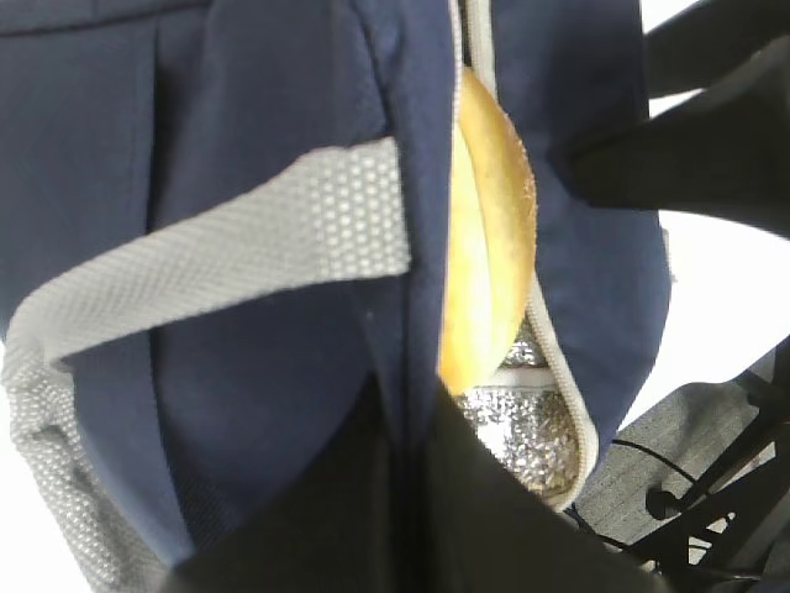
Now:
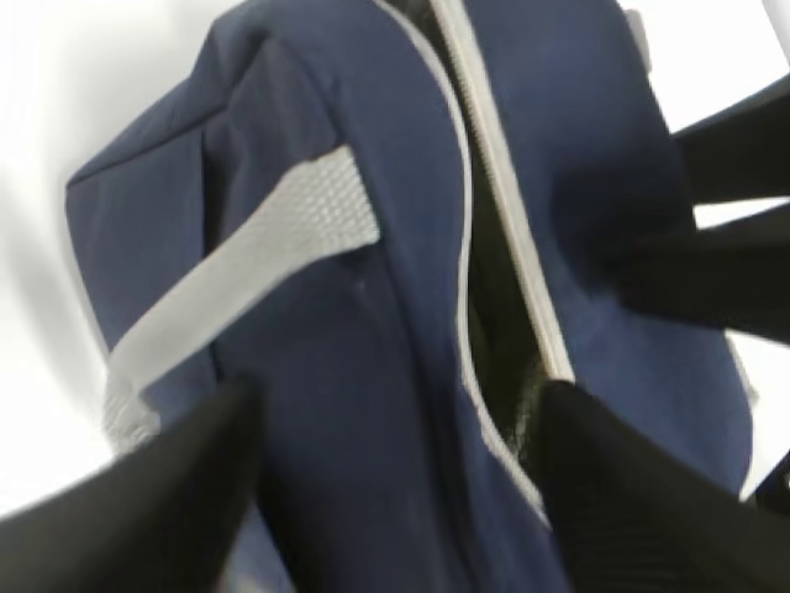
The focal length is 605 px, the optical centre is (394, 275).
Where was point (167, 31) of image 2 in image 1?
out of view
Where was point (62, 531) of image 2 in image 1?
on the gripper
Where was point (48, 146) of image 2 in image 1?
out of view
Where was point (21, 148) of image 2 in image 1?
out of view
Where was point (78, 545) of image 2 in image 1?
on the gripper
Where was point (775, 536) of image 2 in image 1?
on the gripper
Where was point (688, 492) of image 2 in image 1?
on the gripper
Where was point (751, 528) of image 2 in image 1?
on the gripper
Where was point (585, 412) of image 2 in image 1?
on the gripper
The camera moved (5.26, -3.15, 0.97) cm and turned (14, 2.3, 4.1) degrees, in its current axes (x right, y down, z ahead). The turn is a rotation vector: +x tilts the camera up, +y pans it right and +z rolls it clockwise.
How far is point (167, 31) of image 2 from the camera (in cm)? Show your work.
Match in image 1: out of view, so can't triangulate
Depth ≈ 31.8 cm
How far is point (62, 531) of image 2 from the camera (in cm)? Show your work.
Match in image 1: it moves with the camera, so can't triangulate
Depth ≈ 6.4 cm
